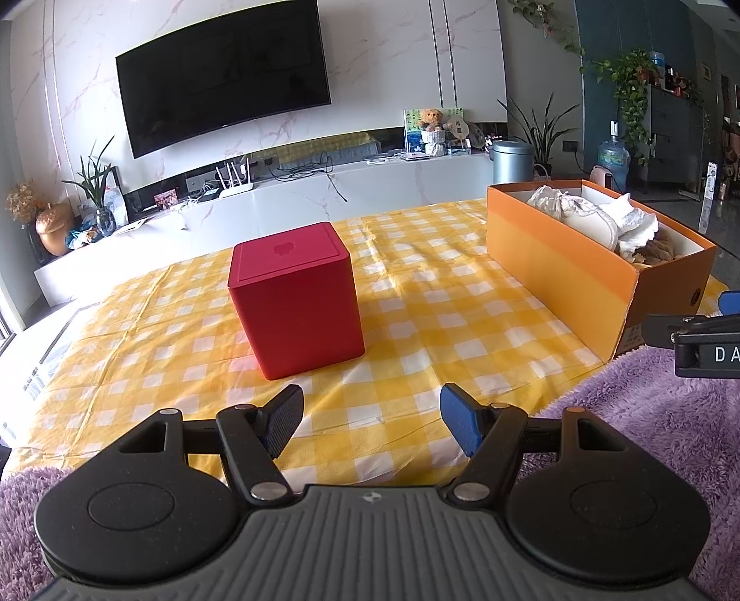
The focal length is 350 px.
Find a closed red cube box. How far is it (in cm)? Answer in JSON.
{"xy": [296, 300], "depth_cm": 31.7}
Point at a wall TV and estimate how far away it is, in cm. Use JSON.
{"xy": [222, 73], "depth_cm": 142.9}
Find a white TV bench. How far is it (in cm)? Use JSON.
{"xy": [301, 189], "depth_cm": 177.5}
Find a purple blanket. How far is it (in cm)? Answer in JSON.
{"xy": [648, 416], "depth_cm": 17.3}
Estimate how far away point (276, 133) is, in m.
1.782
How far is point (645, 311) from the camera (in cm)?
27.1
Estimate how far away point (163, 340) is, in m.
0.438
